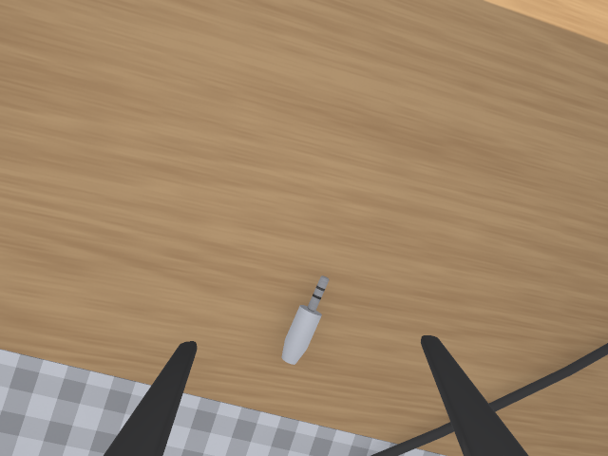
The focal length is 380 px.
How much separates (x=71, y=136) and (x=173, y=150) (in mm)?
34

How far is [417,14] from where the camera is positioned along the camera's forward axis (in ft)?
0.491

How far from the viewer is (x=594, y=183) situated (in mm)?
168

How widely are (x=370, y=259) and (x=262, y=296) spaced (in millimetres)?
46

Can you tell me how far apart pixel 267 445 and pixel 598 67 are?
21.2 centimetres

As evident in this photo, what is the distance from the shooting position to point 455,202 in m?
0.158

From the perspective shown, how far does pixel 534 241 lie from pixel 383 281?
0.071m

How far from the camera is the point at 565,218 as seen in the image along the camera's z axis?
0.167m

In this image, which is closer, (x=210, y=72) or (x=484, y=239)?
(x=210, y=72)

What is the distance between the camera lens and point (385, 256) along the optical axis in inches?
6.08

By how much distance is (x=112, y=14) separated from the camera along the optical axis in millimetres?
132

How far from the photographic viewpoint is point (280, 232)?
0.482 ft

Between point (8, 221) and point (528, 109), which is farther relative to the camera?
point (528, 109)

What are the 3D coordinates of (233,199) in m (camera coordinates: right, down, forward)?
(-0.027, -0.011, 0.143)

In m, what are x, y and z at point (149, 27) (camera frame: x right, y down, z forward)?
(-0.055, -0.071, 0.134)

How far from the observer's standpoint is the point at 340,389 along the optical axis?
15.5 cm
